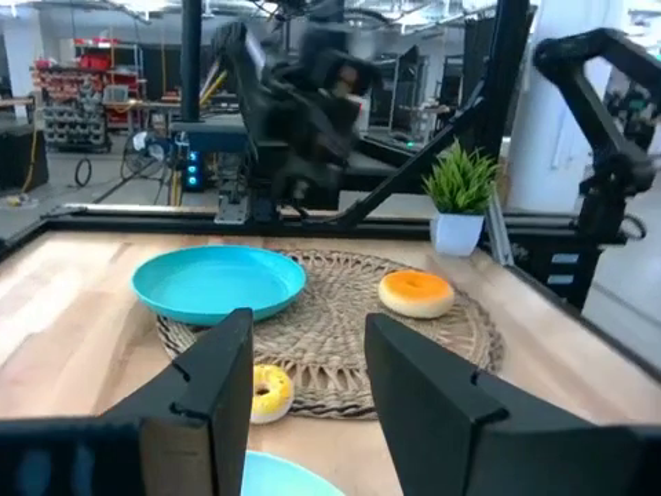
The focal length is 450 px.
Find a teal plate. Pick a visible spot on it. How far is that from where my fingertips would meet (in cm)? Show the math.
Where the fingertips would meet: at (316, 332), depth ≈ 11.0 cm
Teal plate: at (221, 281), depth ≈ 50.0 cm
Ahead = object depth − fingertip depth = 50.0 − 11.0 = 39.0 cm
Right of the fingertips ≈ -7.0 cm
Down from the fingertips ≈ 1.1 cm
Total distance = √(ahead² + right² + down²) = √(39.0² + (-7.0)² + 1.1²) = 39.6 cm
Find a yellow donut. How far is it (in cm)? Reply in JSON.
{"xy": [271, 393], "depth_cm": 31.9}
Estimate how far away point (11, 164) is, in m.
3.352
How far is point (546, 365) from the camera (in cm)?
38.7
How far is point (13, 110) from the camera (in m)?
3.585
